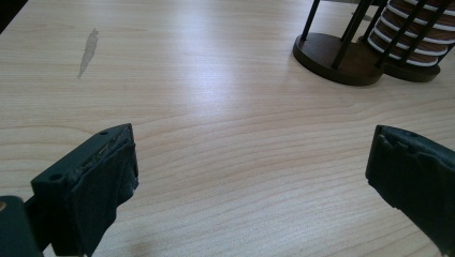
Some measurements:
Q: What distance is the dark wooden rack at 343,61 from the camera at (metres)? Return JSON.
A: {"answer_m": 0.263}
